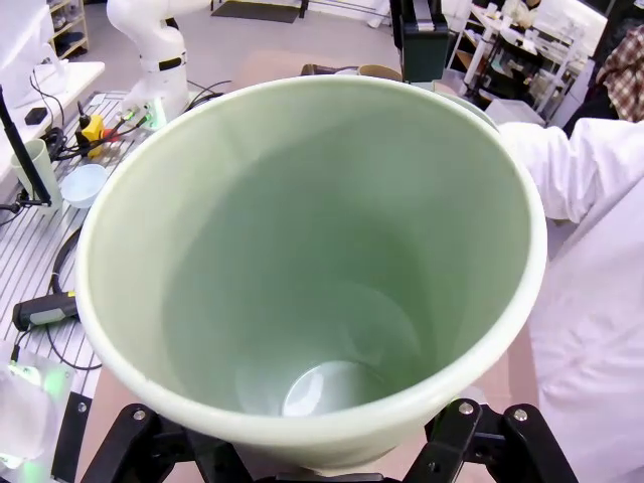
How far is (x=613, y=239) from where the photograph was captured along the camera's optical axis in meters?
0.38

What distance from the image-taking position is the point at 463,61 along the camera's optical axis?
9.490 ft

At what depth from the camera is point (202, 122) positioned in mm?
110

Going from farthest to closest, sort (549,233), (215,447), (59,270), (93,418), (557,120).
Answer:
(557,120) → (549,233) → (59,270) → (93,418) → (215,447)

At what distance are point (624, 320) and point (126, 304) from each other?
0.51 m

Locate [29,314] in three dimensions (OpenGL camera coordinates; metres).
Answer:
(-0.513, -0.110, -0.476)

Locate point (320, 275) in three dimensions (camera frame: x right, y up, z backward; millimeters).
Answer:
(-3, -11, -157)

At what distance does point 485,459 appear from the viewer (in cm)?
8.6

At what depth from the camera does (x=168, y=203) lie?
109mm

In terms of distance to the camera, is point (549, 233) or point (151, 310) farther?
point (549, 233)

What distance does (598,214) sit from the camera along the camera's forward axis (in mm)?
416

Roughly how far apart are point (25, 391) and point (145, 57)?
28.88 inches

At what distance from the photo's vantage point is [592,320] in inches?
15.70

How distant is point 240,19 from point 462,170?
3.97 m

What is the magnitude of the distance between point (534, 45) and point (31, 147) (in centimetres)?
316.9

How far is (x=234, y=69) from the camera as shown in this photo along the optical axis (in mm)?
2474

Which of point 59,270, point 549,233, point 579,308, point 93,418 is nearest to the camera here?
point 93,418

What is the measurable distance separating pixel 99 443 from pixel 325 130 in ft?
1.39

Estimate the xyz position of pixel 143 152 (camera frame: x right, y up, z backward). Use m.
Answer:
(-0.054, 0.029, -0.097)

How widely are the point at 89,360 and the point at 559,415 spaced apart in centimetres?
73.6

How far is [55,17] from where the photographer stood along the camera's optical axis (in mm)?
1939

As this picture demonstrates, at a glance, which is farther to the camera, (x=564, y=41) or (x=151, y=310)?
(x=564, y=41)

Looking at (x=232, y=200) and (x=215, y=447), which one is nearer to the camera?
(x=215, y=447)
